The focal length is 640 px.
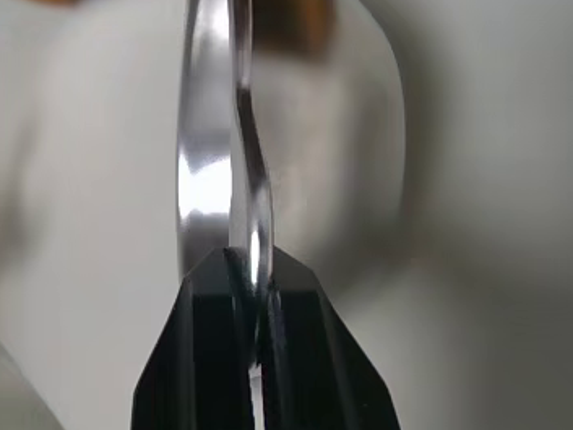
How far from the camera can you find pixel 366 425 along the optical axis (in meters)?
0.07

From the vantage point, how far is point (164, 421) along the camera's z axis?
0.07 metres

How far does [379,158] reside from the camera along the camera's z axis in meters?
0.15

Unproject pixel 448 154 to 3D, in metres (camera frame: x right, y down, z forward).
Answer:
(0.043, -0.016, 0.183)

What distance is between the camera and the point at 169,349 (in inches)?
3.08

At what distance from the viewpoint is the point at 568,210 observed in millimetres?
161

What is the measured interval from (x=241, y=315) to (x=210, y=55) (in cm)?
12.7

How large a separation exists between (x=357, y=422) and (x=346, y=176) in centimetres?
7.2

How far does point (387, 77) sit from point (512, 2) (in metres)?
0.05

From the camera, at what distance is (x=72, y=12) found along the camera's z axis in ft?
1.50

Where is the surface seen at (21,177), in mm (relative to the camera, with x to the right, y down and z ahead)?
(-219, -31, 510)

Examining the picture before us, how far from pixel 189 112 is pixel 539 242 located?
0.11 meters

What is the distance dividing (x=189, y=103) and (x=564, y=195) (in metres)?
0.11

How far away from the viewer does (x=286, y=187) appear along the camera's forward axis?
120mm

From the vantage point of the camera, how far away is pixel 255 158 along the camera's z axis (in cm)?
9.2

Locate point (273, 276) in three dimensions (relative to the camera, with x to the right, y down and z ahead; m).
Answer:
(-0.002, 0.009, 0.091)

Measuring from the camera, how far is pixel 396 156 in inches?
6.03
